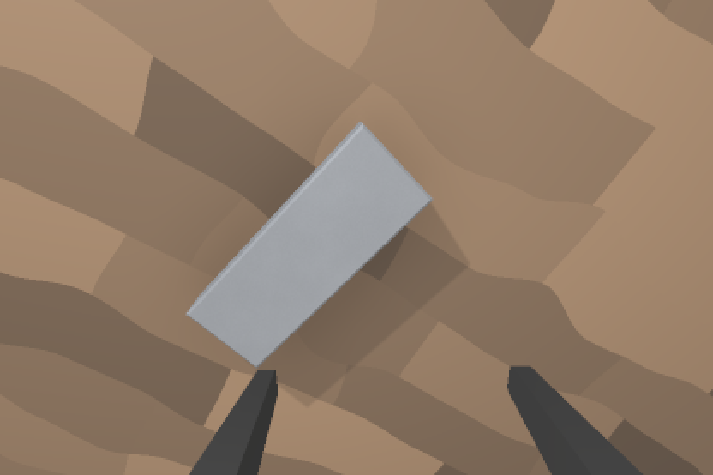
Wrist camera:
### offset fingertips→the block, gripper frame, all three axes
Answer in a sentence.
Your fingertips get to the block if you move the hand 3.0 cm to the left, 2.3 cm up and 6.6 cm forward.

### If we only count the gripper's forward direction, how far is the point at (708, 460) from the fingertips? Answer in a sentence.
Depth-wise, along the approach, the point at (708, 460) lies in front of the fingers by 10.6 cm.

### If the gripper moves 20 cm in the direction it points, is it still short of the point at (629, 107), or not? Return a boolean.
false

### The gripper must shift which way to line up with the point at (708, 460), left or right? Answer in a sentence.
Compared with the jaws, the point at (708, 460) is off to the right.

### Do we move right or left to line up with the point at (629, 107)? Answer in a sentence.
Aligning the TCP with the point at (629, 107) requires a shift to the right.

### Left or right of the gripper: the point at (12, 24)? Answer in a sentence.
With the gripper as reference, the point at (12, 24) sits to the left.

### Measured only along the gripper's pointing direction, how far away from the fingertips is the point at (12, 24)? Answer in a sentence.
Ignoring sideways offset, the point at (12, 24) is ahead of the fingertips along the gripper's axis by 8.6 cm.

